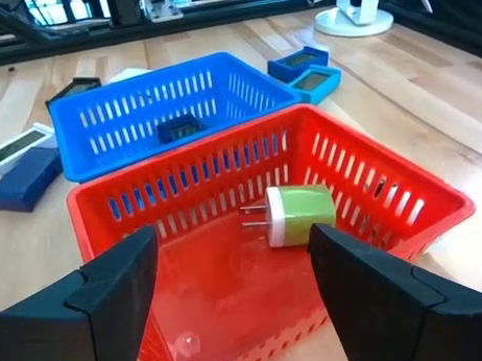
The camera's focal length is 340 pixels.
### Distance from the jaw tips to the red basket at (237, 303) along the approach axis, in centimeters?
5.2

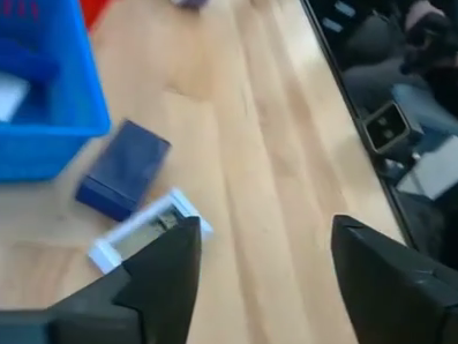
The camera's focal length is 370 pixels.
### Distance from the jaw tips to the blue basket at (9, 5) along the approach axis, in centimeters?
13.5

